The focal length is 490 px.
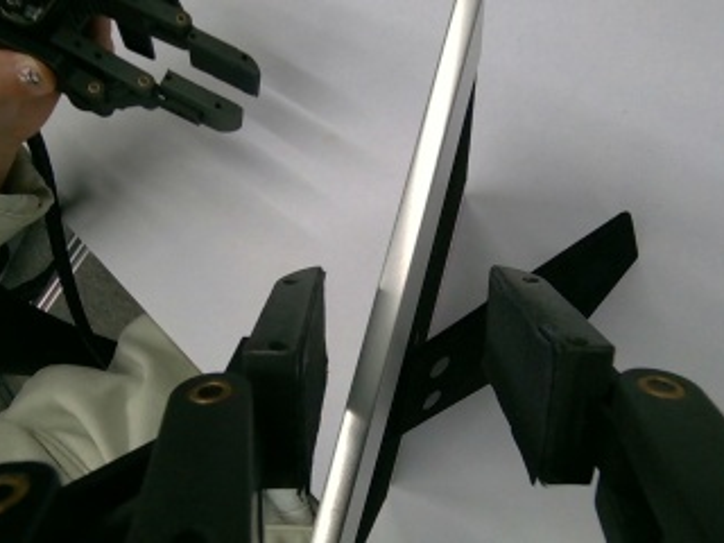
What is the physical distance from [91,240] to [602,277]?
0.352 meters

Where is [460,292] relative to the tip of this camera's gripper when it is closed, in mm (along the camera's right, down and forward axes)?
(42, 5, 147)

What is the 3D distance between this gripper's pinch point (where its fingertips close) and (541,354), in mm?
43

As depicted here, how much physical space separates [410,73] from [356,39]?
50mm

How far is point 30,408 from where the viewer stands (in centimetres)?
33.8

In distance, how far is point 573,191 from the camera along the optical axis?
9.76 inches

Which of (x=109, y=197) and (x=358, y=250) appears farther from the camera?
(x=109, y=197)

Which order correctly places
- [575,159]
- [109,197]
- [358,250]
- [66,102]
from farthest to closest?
[66,102] → [109,197] → [358,250] → [575,159]

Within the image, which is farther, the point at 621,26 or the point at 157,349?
the point at 157,349

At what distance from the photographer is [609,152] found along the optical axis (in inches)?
9.64

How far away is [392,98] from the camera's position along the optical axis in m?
0.300

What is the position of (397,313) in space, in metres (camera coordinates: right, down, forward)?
(0.007, 0.009, 0.103)

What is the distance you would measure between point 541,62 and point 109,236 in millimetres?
317

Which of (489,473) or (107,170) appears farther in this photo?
(107,170)

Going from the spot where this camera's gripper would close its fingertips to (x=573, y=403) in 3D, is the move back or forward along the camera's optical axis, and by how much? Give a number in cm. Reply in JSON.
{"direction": "back", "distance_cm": 4.2}

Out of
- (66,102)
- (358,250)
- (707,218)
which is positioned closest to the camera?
(707,218)

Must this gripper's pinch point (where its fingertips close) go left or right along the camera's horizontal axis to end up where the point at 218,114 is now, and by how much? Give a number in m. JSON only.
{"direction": "left", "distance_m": 0.082}

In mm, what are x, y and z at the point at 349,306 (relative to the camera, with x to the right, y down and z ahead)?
(-7, 20, 282)

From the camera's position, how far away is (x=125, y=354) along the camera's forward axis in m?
0.385

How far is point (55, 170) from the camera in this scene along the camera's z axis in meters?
0.407

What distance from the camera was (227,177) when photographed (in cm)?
33.6

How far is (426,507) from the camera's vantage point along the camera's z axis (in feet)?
0.800

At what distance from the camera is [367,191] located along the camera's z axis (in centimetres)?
29.3

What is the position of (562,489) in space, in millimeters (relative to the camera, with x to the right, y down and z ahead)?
(91, 100, 223)

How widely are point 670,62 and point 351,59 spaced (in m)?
0.180

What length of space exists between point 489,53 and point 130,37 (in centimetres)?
20.5

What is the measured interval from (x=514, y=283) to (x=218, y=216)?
0.900ft
